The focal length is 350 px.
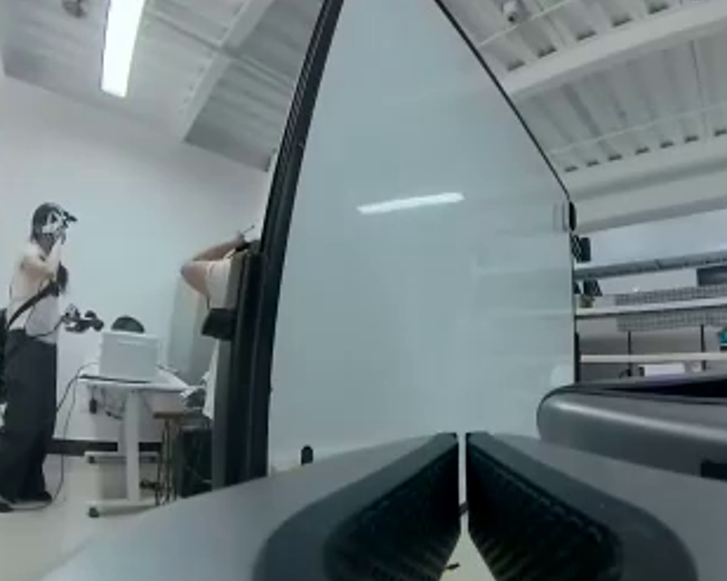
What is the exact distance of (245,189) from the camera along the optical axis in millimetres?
3691

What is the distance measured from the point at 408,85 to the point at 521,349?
588 mm

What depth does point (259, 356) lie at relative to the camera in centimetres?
28.8

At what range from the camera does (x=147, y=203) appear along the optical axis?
3.039 metres

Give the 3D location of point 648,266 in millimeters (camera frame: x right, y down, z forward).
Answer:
(2773, -209, 2759)

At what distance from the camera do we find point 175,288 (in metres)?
3.171

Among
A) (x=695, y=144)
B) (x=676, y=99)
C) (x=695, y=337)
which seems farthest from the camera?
(x=695, y=337)

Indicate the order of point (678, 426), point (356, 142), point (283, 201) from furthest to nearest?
point (356, 142), point (283, 201), point (678, 426)

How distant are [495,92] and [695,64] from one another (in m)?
2.200

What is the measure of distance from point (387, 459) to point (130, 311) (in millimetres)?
3440

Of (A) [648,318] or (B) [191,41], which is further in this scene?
(A) [648,318]

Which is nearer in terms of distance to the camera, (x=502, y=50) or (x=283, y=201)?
(x=283, y=201)

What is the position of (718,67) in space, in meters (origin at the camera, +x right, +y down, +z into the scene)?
(2.260, -1.521, 1.324)

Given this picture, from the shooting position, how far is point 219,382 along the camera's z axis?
280 mm

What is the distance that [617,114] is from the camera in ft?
7.104

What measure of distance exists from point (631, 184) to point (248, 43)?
3.647 m

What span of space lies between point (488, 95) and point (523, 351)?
0.598 m

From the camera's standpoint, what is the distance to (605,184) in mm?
2912

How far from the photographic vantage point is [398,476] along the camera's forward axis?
0.278 ft

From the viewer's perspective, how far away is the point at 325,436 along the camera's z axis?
338 millimetres

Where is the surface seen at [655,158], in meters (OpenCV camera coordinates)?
(2.664, -1.251, 2.444)

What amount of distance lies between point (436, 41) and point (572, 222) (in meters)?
0.901
